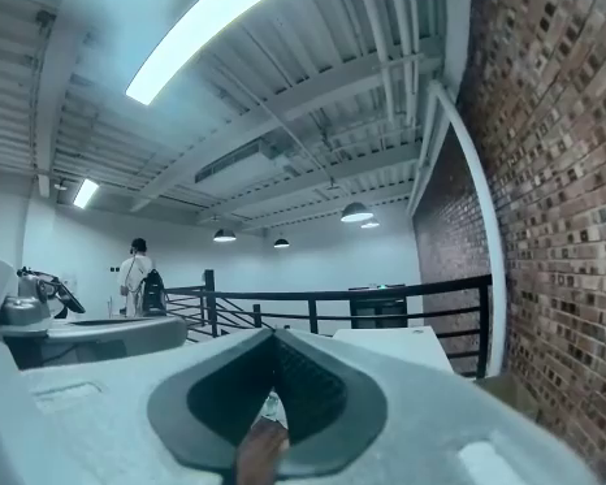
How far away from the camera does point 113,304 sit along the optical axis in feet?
9.647

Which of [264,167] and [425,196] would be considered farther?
[425,196]

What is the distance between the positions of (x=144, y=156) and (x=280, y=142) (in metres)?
2.085

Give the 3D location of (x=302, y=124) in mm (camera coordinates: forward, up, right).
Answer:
(2327, 1531, 24)

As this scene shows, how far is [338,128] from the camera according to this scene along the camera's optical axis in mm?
2311

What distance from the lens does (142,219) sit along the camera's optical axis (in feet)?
12.257

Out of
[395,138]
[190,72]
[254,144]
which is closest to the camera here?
[190,72]

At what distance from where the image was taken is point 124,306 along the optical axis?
10.295 feet

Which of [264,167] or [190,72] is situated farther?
[264,167]

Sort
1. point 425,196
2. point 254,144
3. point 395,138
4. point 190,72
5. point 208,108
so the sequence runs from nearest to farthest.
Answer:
point 190,72 → point 208,108 → point 254,144 → point 395,138 → point 425,196

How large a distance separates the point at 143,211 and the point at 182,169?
7.947 feet

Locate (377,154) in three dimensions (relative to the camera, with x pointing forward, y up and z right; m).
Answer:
(3.174, 1.498, 1.315)

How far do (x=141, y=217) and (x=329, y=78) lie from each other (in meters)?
4.709

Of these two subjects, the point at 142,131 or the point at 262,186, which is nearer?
the point at 142,131

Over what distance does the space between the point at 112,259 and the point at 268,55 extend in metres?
4.612

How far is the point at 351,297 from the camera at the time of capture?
5.429 feet

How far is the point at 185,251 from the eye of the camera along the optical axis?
15.388 ft

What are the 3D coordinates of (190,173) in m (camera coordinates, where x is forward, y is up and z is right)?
(2.510, 1.016, -1.635)

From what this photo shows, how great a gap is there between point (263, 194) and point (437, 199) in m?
3.277

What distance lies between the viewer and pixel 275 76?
1543mm

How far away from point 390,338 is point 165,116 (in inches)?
115.42

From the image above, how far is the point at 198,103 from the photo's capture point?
164.5 centimetres

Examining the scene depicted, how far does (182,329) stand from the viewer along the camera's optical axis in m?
0.141
